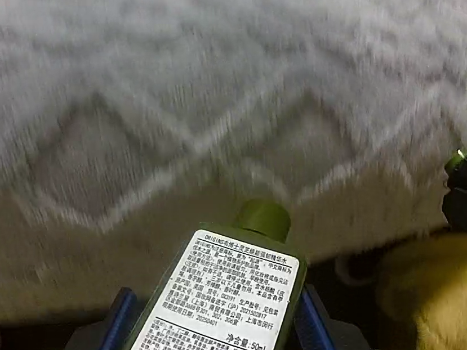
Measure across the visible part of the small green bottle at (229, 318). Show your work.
Real size: about 3.8 cm
Edge pixels: (159, 284), (284, 345)
Size in pixels = sqrt((284 - 159)^2 + (345 - 284)^2) = 139 px
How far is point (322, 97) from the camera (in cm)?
15.1
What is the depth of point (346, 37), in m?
0.155
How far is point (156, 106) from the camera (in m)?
0.134
